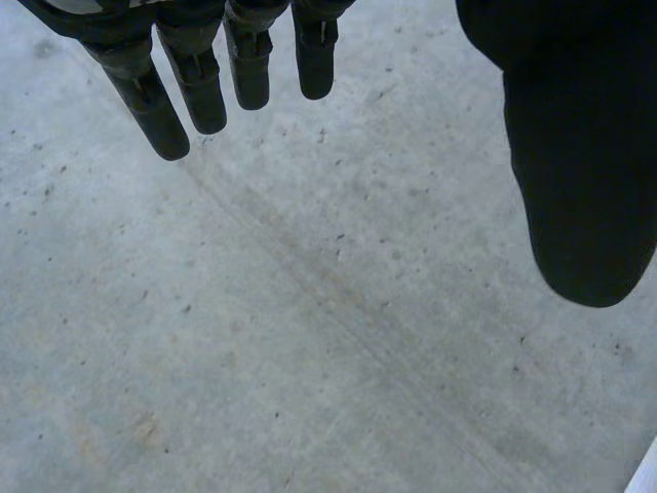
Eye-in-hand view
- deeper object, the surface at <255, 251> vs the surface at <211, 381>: surface at <255, 251>
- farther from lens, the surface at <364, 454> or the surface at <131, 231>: surface at <131, 231>
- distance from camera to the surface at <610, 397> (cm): 47
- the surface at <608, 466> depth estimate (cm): 44
